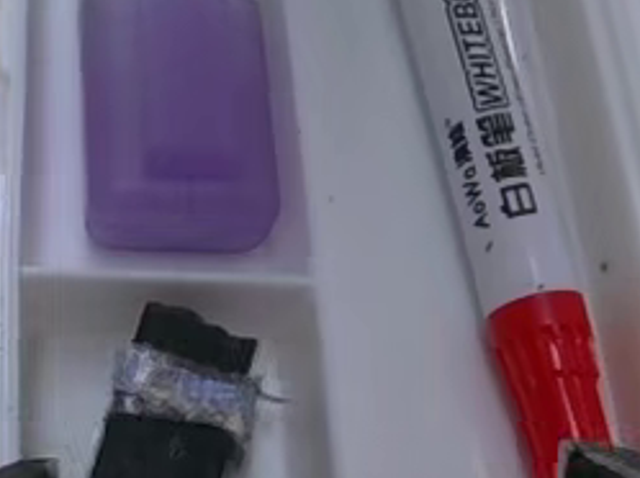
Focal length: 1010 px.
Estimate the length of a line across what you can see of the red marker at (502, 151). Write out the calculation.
Real size ≈ 1.4 cm
Opposite edges: (444, 167), (538, 142)
Size in pixels = sqrt((538 - 444)^2 + (167 - 142)^2) = 97 px
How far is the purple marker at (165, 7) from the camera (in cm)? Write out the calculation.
Real size ≈ 2.6 cm
Opposite edges: (83, 10), (257, 4)
Size in pixels = sqrt((257 - 83)^2 + (10 - 4)^2) = 174 px
Depth = focal length * real size / size in pixels = 1010 * 2.6 / 174 = 15.1 cm
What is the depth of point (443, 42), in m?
0.16
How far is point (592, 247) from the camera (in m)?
0.16
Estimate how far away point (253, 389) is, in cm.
12.6
